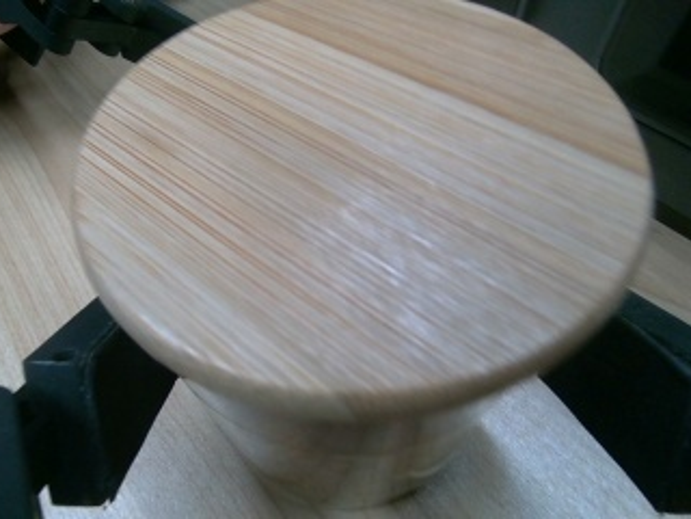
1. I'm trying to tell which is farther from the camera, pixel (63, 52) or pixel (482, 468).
pixel (63, 52)
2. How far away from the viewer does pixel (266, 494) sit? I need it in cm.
10
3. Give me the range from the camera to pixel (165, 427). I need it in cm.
11
